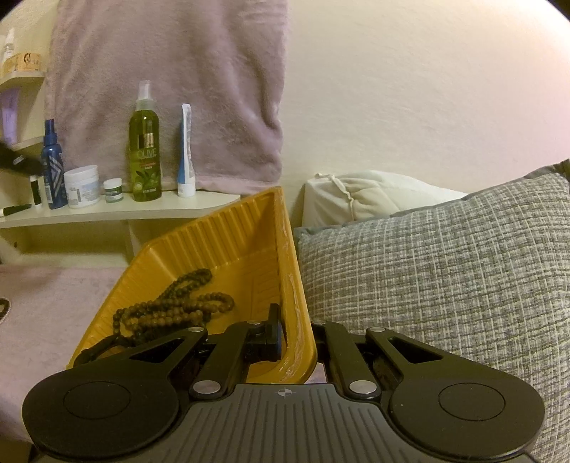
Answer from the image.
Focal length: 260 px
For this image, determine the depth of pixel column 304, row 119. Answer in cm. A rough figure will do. 41
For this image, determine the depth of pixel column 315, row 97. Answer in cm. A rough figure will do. 40
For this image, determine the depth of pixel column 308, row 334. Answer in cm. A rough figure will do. 10
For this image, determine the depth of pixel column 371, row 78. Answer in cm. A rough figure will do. 39
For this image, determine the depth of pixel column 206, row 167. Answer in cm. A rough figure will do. 38
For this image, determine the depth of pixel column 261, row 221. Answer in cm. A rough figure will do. 31
